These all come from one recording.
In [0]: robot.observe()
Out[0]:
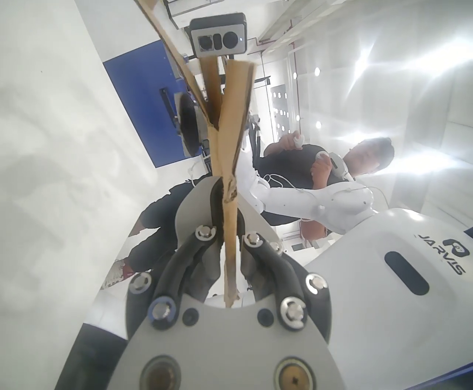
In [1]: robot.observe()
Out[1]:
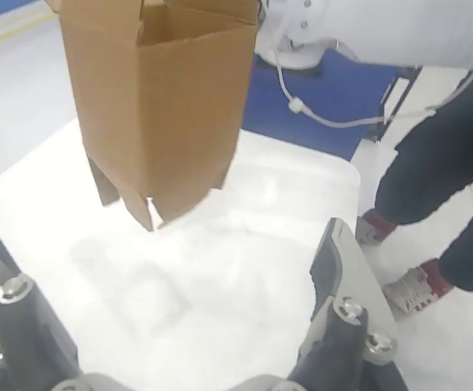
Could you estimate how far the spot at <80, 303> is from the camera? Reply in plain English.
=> The estimated depth of the spot at <80, 303> from the camera is 0.35 m.
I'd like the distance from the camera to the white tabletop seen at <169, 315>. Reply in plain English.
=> Measured from the camera, the white tabletop seen at <169, 315> is 0.36 m away.
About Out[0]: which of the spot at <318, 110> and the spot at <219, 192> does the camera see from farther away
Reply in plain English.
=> Of the spot at <318, 110> and the spot at <219, 192>, the more distant from the viewpoint is the spot at <318, 110>.
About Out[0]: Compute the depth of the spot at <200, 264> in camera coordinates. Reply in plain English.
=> Measured from the camera, the spot at <200, 264> is 0.08 m away.
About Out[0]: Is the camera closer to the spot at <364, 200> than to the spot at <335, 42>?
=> yes
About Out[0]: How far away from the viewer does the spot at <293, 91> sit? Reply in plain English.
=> Seen from the camera, the spot at <293, 91> lies at a depth of 6.46 m.
